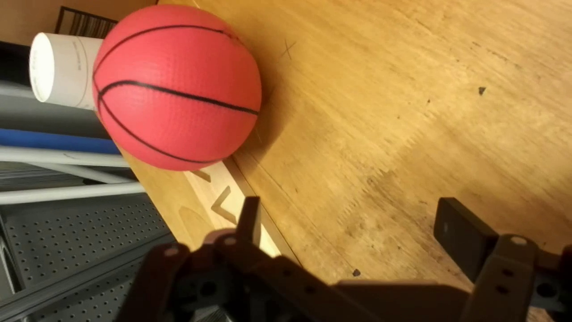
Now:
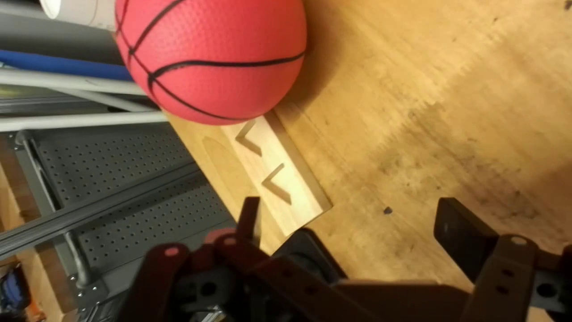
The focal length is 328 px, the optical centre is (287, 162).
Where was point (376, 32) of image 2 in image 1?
[334, 111]
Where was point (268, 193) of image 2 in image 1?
hidden
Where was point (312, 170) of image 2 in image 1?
[284, 235]
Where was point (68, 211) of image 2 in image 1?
[29, 293]
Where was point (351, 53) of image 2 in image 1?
[314, 129]
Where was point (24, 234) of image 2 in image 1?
out of view
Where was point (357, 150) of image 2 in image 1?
[325, 215]
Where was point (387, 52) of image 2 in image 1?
[344, 128]
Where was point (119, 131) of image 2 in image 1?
[94, 203]
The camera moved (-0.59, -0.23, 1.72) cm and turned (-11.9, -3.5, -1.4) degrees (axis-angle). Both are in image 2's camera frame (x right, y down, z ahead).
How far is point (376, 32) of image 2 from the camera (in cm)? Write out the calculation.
Match in image 1: (334, 111)
Lens distortion: small
Corrected for the turn = (334, 111) rotated by (11.9, 3.5, 1.4) degrees = (360, 38)
Parallax in x = 360 − 376 = -16 px
Pixels from centre = 360 − 287 = 73 px
Depth = (focal length × move right − pixels from centre × move ahead) / parallax = (328 × (-0.59) − 73 × 1.72) / (-16) = (-193.52 − 125.56) / (-16) = -319.08 / (-16) = 19.9 cm
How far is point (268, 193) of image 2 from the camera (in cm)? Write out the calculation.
Match in image 1: hidden, so can't triangulate
Depth by eye ≈ 28.3 cm
